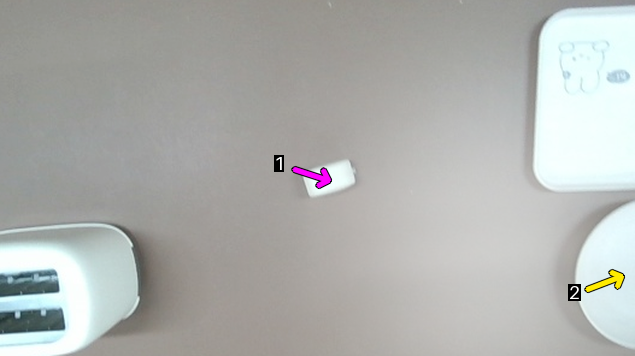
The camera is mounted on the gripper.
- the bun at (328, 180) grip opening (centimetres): 3.7
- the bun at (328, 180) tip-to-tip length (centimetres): 6.6
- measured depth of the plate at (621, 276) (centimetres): 61.3
